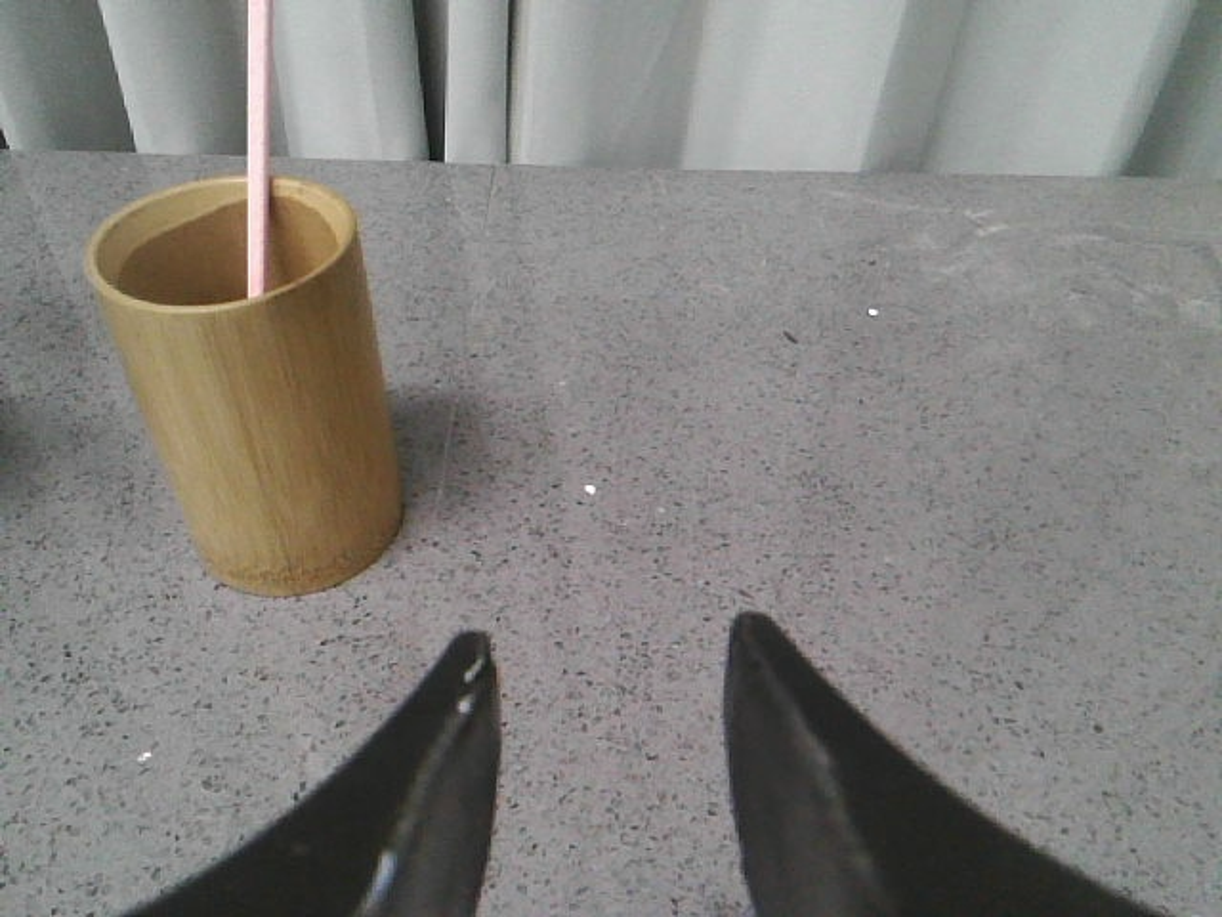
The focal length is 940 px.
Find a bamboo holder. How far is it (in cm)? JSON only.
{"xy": [260, 392], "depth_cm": 28.3}
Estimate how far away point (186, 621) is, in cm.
33.9
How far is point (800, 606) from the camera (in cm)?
35.6
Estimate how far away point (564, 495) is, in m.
0.39
